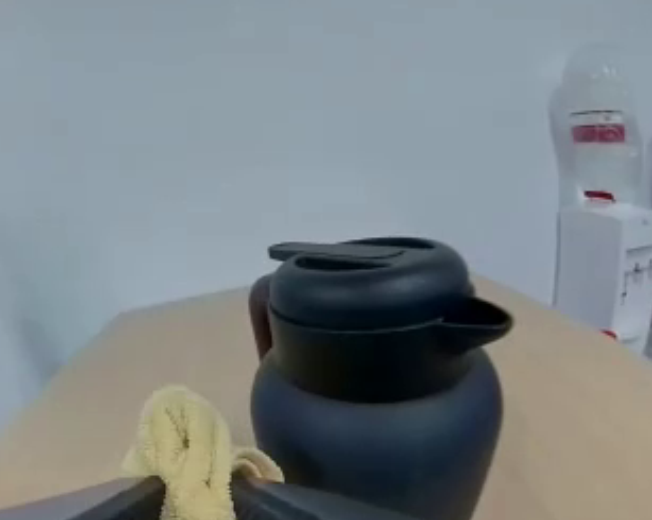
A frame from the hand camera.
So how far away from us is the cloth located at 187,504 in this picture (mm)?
81
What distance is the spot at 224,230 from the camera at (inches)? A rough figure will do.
41
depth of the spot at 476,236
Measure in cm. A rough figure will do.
127
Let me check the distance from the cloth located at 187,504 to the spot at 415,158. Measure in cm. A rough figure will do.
122
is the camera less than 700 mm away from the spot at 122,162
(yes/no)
no
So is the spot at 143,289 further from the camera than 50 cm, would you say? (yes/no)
yes
